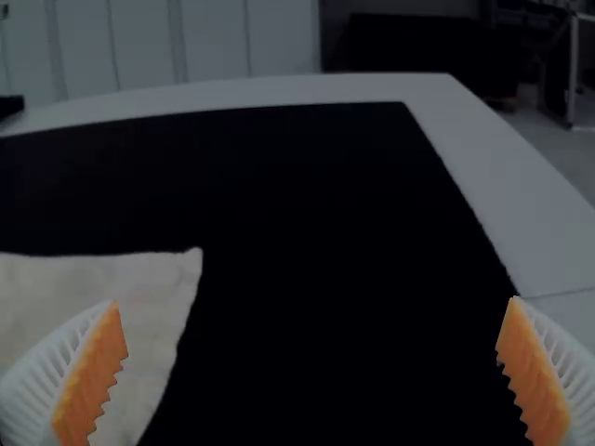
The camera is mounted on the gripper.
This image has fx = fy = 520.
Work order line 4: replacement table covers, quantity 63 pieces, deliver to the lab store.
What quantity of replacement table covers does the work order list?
The work order lists 63 pieces.
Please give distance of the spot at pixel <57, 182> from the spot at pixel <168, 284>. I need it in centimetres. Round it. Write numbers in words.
Thirty-three centimetres.
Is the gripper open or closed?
The gripper is open.
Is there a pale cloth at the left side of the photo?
Yes, there is.
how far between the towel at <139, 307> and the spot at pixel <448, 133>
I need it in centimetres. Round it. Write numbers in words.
Fifty-six centimetres.
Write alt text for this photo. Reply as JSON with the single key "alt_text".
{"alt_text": "Dim view between two orange-and-white gripper fingers of a pale table with a large black area on top and a light cloth at the left."}
